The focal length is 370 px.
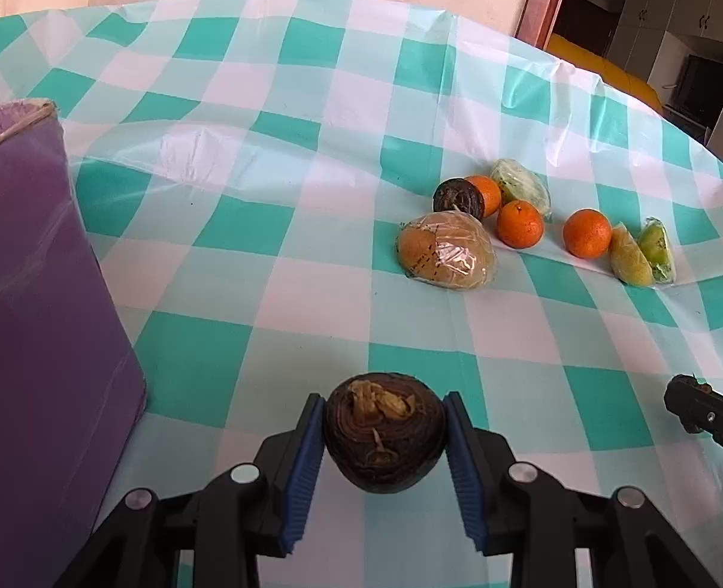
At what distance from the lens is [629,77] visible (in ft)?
3.26

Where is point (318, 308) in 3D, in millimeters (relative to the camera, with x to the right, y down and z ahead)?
(-23, 7, 193)

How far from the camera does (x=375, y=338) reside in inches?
7.23

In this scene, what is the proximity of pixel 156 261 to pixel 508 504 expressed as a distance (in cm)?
21.7

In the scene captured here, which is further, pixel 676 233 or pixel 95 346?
pixel 676 233

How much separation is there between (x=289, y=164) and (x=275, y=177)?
0.048ft

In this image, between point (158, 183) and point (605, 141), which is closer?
point (158, 183)

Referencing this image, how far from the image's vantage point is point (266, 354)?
0.17 m

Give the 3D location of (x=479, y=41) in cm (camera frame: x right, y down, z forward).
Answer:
(11.5, -26.2, 30.1)

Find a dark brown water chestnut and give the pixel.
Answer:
(384, 432)

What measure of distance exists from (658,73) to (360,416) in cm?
353.2

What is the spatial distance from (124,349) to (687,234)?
19.65 inches

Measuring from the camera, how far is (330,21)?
29.6 cm

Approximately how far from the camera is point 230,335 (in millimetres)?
170

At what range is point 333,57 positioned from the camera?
303mm

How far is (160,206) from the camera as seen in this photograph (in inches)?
9.15

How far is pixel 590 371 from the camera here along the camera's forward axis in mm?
189

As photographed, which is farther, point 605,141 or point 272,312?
point 605,141
